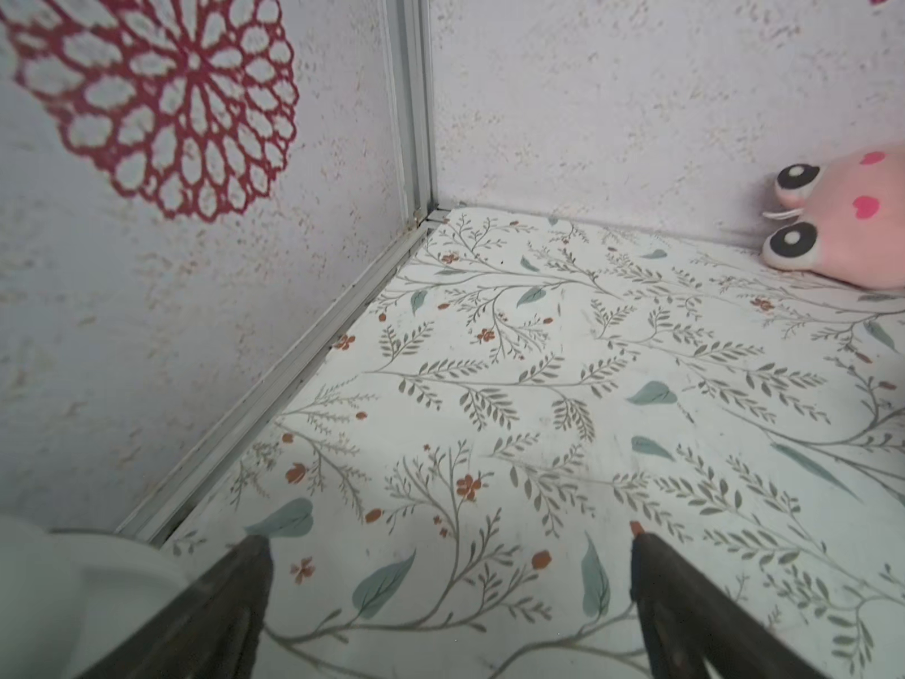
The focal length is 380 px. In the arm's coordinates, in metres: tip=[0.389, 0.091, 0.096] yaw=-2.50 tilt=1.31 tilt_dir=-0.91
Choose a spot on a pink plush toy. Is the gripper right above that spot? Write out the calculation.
Pink plush toy: pixel (900, 213)
Spot straight below the gripper: (461, 649)
Gap right in the image ≈ 0.320 m
Gap up in the image ≈ 0.216 m
Image right, in the arm's axes = (cos(yaw), sin(yaw)) = (cos(-2.50), sin(-2.50)) = (-0.801, -0.598)
Image up, in the arm's axes = (-sin(yaw), cos(yaw)) = (0.598, -0.801)
Move = gap right * image right + gap up * image up = 0.320 * (-0.801, -0.598) + 0.216 * (0.598, -0.801) = (-0.127, -0.364) m
Target = tip + move = (0.389, 0.091) + (-0.127, -0.364) = (0.262, -0.273) m
Length of the move = sqrt((-0.127)^2 + (-0.364)^2) = 0.386 m
Lined up (within 0.02 m)? 0.386 >= 0.02, so no
